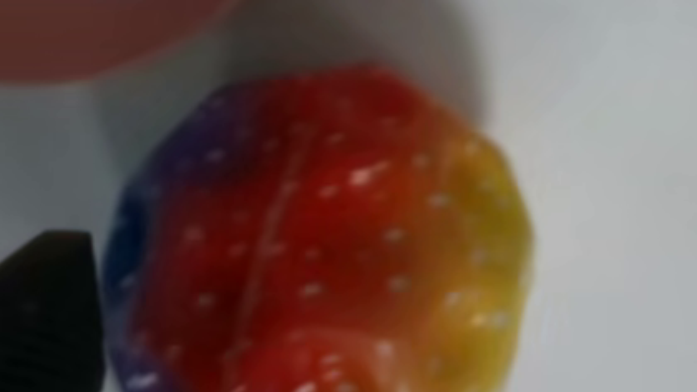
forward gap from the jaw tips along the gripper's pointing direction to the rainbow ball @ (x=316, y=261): 1 cm
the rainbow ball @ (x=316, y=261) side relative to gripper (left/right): left
